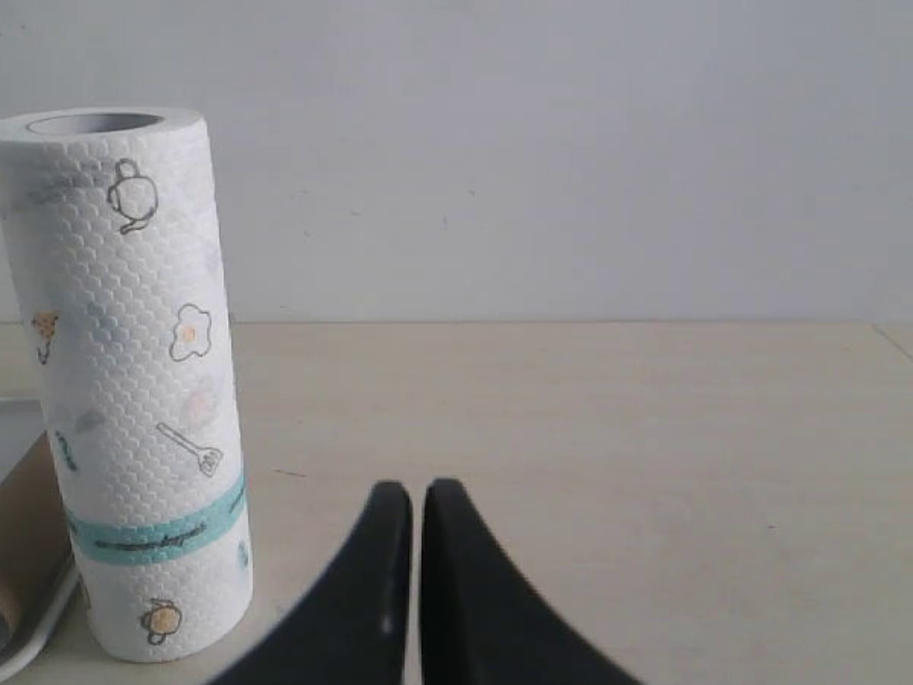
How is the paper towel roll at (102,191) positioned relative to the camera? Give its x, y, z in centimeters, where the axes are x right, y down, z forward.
(-11.6, -5.1, 27.4)
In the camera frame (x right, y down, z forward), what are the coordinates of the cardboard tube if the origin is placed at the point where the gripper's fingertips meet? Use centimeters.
(-20.7, 8.0, 25.5)
